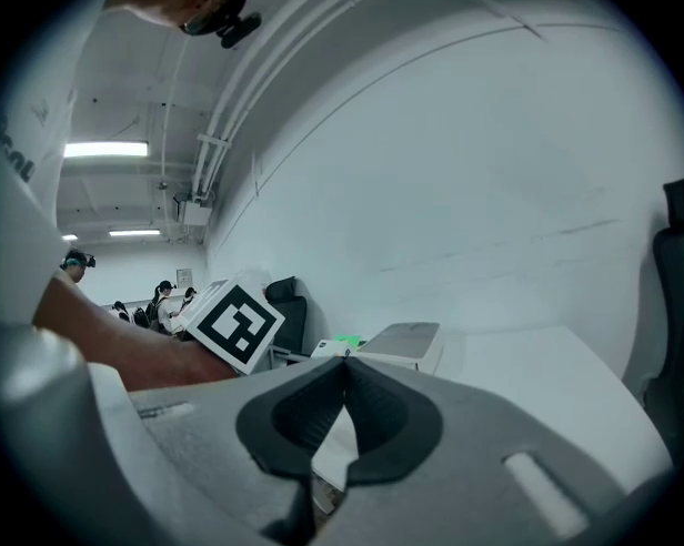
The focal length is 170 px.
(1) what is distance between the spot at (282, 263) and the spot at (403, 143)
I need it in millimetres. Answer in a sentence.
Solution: The distance of the spot at (282, 263) from the spot at (403, 143) is about 1147 mm.
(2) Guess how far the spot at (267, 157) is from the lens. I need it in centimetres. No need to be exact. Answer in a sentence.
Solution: From where the picture was taken, the spot at (267, 157) is about 144 cm away.
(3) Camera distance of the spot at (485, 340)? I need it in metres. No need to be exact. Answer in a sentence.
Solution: The camera is separated from the spot at (485, 340) by 0.43 m.
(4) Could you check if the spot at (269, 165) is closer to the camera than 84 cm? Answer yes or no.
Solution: No
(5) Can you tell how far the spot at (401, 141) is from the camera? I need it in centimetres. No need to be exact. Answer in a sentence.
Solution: In camera coordinates, the spot at (401, 141) has a depth of 63 cm.
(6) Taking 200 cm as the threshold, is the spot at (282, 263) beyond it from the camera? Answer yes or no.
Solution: No
